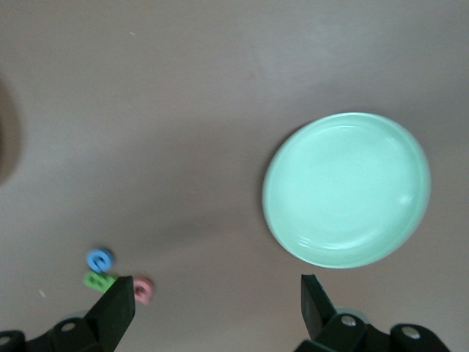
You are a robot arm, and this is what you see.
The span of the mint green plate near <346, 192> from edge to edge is 0.204 meters.
